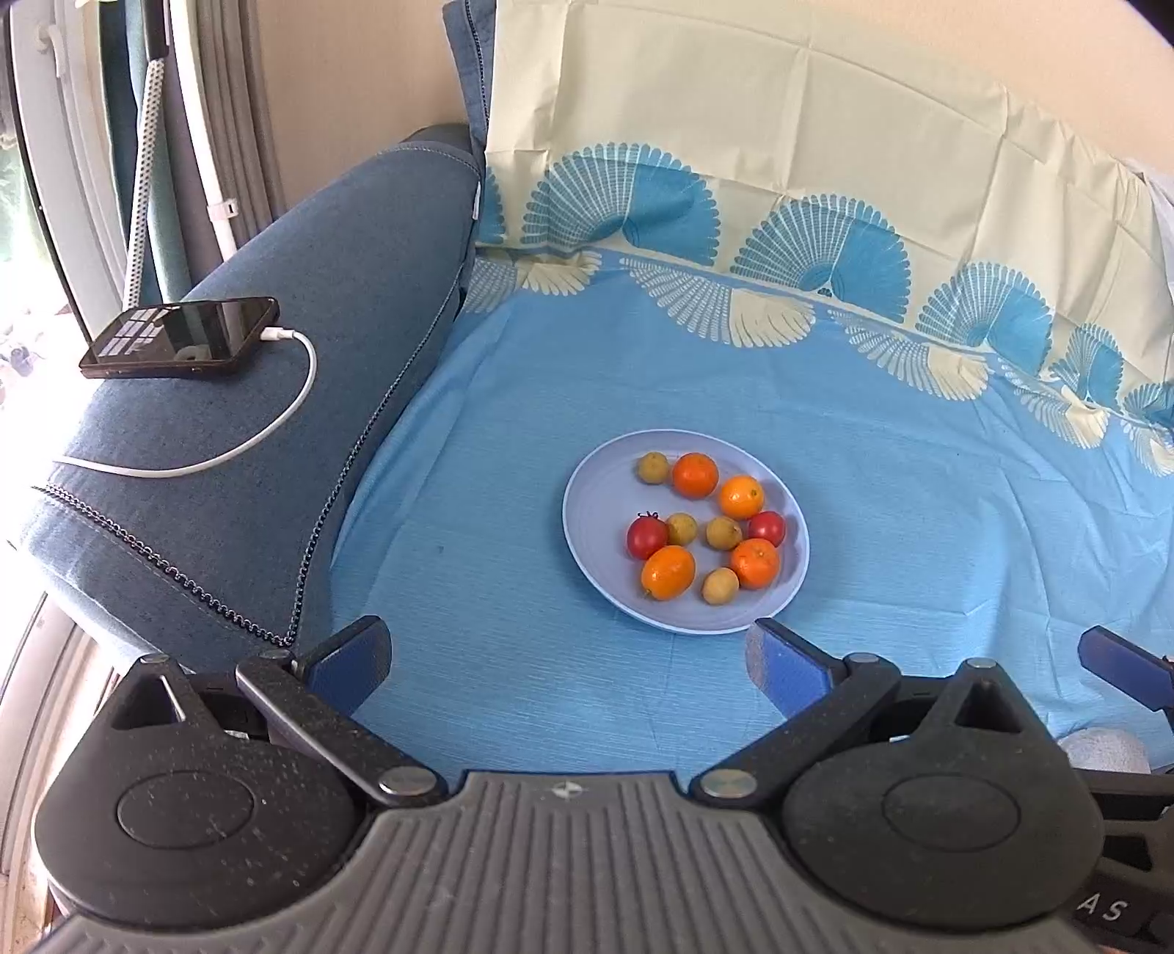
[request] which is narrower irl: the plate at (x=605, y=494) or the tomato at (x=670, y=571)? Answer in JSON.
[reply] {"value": "tomato"}
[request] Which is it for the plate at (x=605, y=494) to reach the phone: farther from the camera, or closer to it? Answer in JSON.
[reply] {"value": "closer"}
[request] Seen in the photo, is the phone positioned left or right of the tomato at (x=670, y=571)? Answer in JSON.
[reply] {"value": "left"}
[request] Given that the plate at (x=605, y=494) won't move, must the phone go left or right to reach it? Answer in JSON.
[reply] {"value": "right"}
